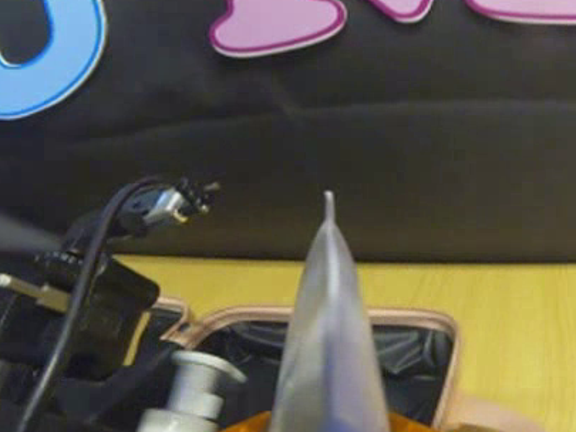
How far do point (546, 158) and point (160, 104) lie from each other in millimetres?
397

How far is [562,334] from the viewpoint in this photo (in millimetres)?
288

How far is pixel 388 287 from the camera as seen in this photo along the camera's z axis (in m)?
0.445

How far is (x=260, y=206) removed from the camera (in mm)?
495

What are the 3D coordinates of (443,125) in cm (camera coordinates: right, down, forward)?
(13.3, -9.4, 35.3)

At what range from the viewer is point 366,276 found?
482 millimetres

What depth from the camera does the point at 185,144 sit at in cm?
47.4

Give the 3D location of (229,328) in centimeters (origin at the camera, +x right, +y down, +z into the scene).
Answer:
(-4.8, 10.2, 33.7)

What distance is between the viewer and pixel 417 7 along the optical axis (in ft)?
0.970

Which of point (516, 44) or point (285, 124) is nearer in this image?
point (516, 44)

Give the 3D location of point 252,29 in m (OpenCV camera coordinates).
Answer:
(-0.035, -0.197, 0.358)

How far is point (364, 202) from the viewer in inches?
17.19

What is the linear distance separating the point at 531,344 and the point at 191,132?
410 millimetres

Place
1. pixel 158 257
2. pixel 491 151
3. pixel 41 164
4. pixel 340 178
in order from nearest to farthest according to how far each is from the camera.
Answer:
pixel 491 151
pixel 340 178
pixel 41 164
pixel 158 257

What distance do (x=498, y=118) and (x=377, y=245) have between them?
21.0 centimetres

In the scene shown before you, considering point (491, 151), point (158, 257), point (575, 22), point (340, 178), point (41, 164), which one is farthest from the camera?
point (158, 257)

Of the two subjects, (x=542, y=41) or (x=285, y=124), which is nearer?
(x=542, y=41)

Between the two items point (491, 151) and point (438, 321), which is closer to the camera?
point (438, 321)

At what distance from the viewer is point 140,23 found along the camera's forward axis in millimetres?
394

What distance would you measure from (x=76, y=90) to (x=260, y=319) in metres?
0.403

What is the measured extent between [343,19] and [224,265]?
0.471m

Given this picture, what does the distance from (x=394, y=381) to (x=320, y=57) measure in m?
0.302

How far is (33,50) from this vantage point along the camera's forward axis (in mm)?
435
